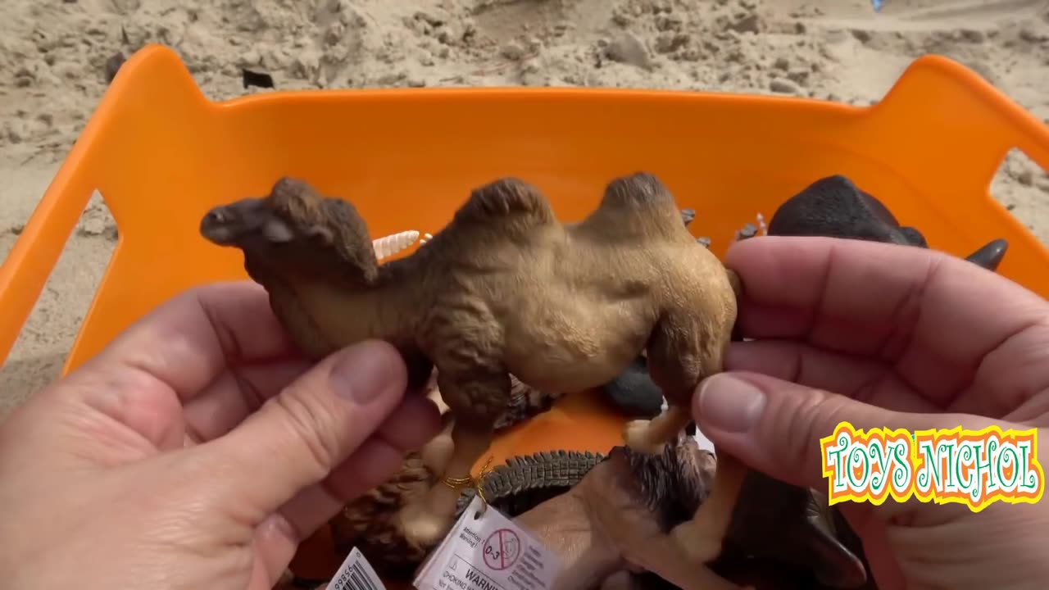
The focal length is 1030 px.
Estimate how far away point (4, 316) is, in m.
0.309
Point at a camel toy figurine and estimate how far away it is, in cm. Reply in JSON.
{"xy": [506, 310], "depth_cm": 25.7}
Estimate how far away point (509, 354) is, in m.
0.259
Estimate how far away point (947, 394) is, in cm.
31.2
